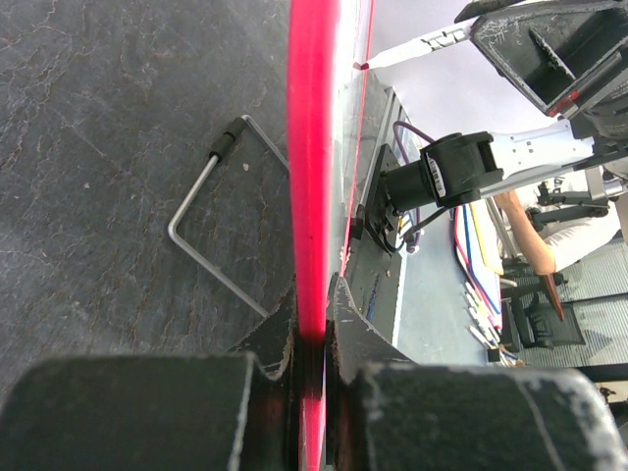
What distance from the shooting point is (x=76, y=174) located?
8.03 inches

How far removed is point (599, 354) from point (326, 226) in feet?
16.007

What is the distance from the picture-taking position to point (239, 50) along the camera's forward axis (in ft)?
1.188

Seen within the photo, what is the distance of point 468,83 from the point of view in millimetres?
721

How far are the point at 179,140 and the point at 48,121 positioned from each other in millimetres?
83

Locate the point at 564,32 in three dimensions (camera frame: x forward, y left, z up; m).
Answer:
(0.225, -0.144, 0.120)

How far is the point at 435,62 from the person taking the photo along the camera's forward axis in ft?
2.299

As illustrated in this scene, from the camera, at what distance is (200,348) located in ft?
0.785

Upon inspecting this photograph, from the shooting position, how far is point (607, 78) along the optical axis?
0.781 feet

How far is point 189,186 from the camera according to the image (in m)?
0.267

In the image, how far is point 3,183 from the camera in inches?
6.91

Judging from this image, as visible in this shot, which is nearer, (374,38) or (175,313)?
(175,313)

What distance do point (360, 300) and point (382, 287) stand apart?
2.24 inches

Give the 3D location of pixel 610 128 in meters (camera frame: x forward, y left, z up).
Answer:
(0.312, -0.238, 0.089)

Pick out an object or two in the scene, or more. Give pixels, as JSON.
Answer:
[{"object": "bent metal wire stand", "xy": [189, 247]}]

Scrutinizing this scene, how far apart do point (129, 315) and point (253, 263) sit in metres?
0.108

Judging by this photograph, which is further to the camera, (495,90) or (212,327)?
(495,90)
